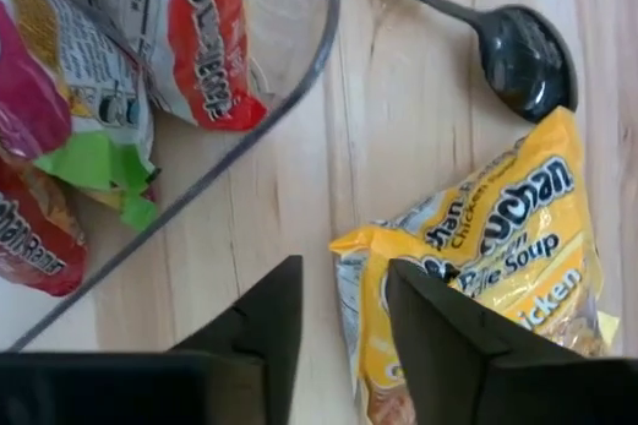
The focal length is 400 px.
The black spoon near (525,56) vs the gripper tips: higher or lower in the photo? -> Higher.
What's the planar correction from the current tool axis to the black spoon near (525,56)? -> Right by 0.088 m and up by 0.056 m.
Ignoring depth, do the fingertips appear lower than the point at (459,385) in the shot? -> No.
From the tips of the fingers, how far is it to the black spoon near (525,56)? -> 0.142 m.
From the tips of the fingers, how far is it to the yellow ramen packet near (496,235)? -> 0.068 m.
